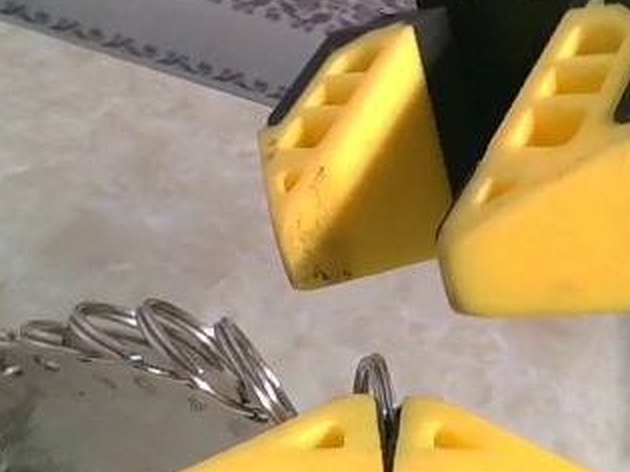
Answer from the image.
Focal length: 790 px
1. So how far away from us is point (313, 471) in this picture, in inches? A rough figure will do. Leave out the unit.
3
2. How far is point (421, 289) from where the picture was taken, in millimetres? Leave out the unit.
544
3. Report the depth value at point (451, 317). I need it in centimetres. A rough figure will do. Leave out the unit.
53
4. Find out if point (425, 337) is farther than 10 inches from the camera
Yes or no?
yes
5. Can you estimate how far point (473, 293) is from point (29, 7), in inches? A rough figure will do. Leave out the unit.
31
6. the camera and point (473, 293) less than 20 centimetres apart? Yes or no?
yes
